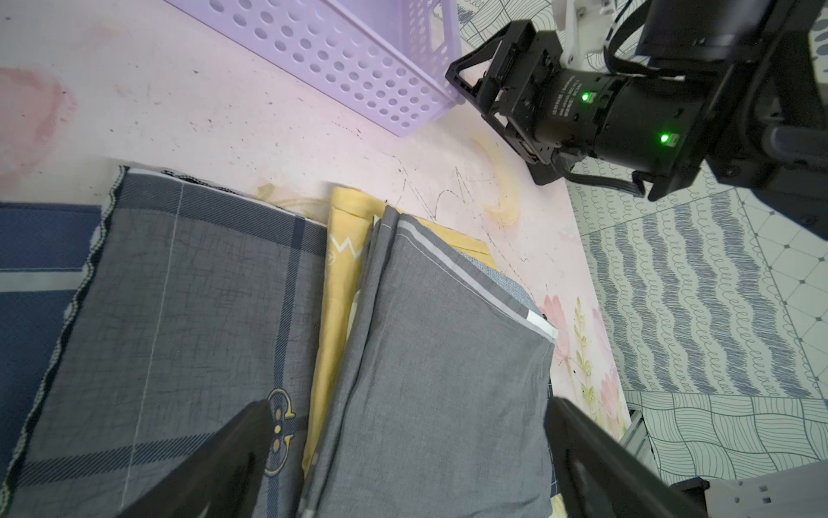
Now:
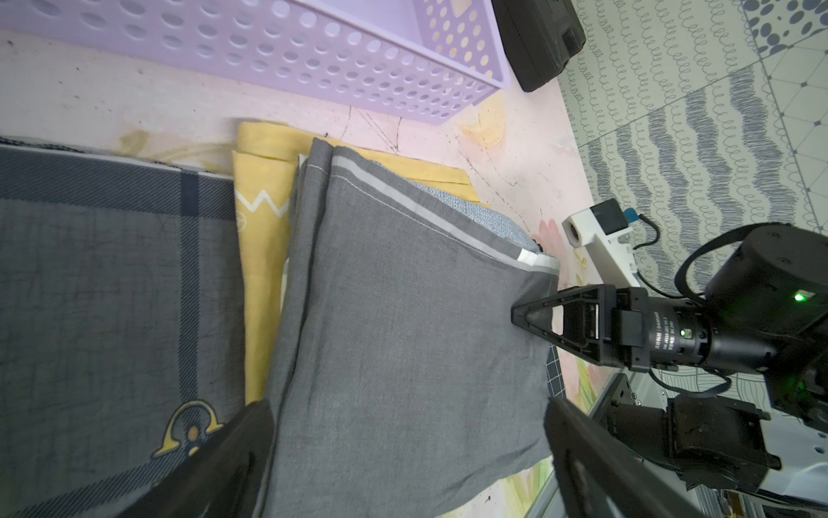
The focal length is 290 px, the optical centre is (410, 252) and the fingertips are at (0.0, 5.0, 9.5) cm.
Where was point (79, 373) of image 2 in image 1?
[221, 347]
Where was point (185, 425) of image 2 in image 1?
[274, 406]
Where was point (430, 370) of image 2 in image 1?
[451, 404]
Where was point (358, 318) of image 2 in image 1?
[403, 346]
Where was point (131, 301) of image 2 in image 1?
[255, 302]
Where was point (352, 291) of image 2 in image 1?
[402, 323]
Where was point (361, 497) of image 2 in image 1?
[393, 501]
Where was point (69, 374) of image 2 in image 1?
[216, 347]
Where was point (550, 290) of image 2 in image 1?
[551, 357]
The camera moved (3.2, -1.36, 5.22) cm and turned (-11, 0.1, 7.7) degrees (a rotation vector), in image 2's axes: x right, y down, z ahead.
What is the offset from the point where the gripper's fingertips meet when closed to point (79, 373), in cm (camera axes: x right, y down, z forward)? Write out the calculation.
Match in image 1: (221, 347)
Lens distortion: small
With the camera's turn undone = (221, 347) rotated by (11, -0.1, -7.7) degrees = (240, 311)
Parallax in x = 240 - 79 = 161 px
Pixels from centre = 240 - 410 = -170 px
Depth = (focal length * move right - pixels from centre * move ahead) / parallax = (290 * 3.2 - (-170) * 5.22) / 161 = (928 - (-887.4)) / 161 = 1815.4 / 161 = 11.3 cm
Right of the camera ≈ -12.9 cm
Down from the camera ≈ 4.4 cm
From the fingertips = (right, down, depth) - fingertips = (-12.9, 4.4, 11.3) - (0.0, 5.0, 9.5) = (-12.9, -0.6, 1.8) cm
Between the fingers? no
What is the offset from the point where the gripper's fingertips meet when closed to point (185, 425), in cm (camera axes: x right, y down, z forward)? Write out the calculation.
Match in image 1: (274, 406)
Lens distortion: small
With the camera's turn undone = (274, 406) rotated by (11, -0.1, -7.7) degrees = (301, 356)
Parallax in x = 301 - 185 = 116 px
Pixels from centre = 301 - 410 = -109 px
Depth = (focal length * move right - pixels from centre * move ahead) / parallax = (290 * 3.2 - (-109) * 5.22) / 116 = (928 - (-568.98)) / 116 = 1496.98 / 116 = 12.9 cm
Right of the camera ≈ -10.0 cm
Down from the camera ≈ 7.2 cm
From the fingertips = (right, down, depth) - fingertips = (-10.0, 7.2, 12.9) - (0.0, 5.0, 9.5) = (-10.0, 2.2, 3.4) cm
Between the fingers? no
